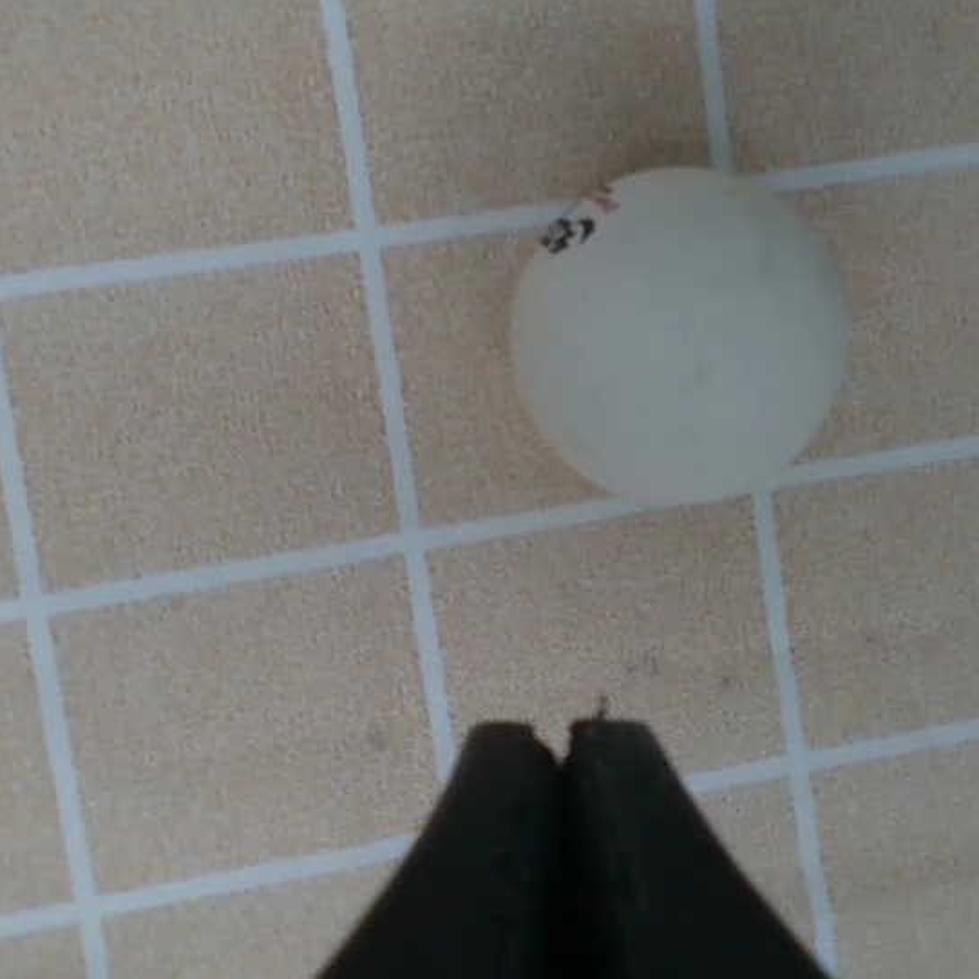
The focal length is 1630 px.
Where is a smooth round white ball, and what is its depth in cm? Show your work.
Pixel: (675, 315)
Endpoints: (513, 336), (847, 336)
Apparent size = 847 - 513 = 334 px
Actual size ≈ 3.8 cm
Distance = focal length × actual size / apparent size = 1630 × 3.8 / 334 = 18.5 cm
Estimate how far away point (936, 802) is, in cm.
22.6
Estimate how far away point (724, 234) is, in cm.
17.9
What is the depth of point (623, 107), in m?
0.209
